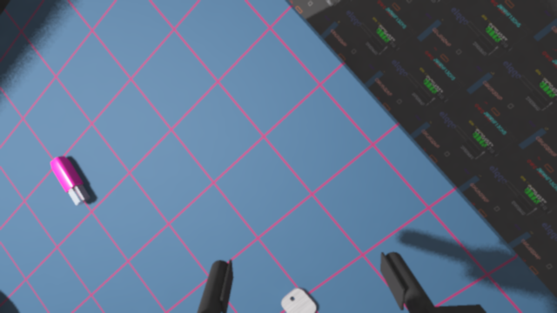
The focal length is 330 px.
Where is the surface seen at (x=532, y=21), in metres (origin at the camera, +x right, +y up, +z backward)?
(0.704, 0.375, -0.912)

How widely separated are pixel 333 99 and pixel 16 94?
30.6 cm

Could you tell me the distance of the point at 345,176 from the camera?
24.2 cm

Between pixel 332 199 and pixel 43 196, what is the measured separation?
0.281m

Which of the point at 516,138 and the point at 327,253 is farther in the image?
the point at 516,138

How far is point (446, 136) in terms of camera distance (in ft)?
3.257

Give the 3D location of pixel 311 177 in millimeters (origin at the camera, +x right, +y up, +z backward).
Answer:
(25, -16, -249)

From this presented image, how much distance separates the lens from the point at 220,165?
0.880 ft

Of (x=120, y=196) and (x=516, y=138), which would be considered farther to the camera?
(x=516, y=138)

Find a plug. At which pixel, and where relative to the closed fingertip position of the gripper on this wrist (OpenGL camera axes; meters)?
(70, 179), offset (-0.202, 0.032, -0.137)

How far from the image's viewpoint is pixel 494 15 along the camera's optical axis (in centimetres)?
93.4

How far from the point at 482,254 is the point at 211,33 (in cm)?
25.5

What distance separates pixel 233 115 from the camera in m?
0.261

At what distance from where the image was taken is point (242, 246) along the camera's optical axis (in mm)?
269

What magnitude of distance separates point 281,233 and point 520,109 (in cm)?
98.4

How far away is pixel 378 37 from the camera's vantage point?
1.021m

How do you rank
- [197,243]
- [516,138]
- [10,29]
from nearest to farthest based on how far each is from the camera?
[197,243] < [10,29] < [516,138]

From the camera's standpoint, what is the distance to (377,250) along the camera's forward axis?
241 mm
